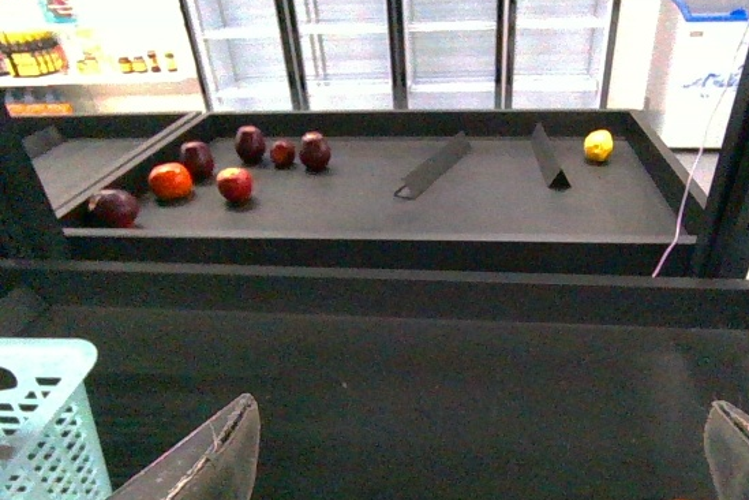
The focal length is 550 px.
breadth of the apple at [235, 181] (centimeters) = 6.9
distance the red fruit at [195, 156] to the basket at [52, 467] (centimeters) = 92.4
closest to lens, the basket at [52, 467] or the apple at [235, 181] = basket
